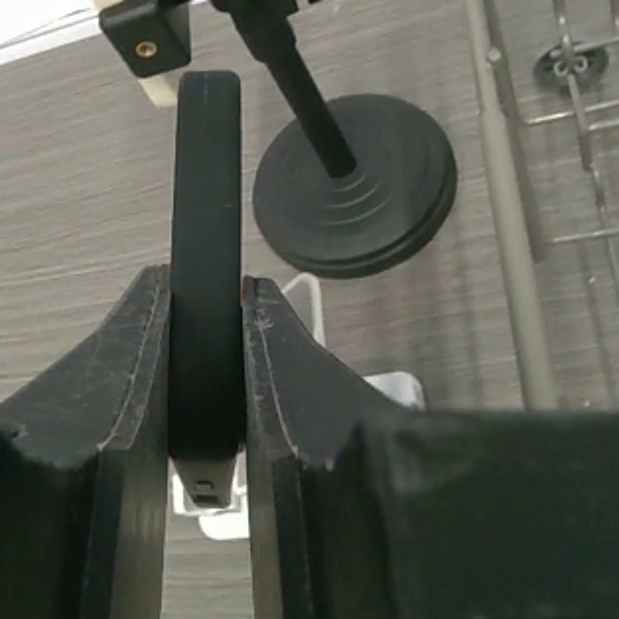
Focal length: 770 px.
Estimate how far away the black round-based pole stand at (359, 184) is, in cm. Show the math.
Actual span ≈ 11.0 cm
Edge pixels: (262, 233), (449, 140)
Span in the image = √((449 − 262)² + (233 − 140)²) = 209 px
Depth = focal length × actual span ÷ span in the image = 770 × 11.0 ÷ 209 = 40.5 cm
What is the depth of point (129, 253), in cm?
47.1
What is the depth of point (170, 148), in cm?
50.2
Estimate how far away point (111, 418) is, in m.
0.08
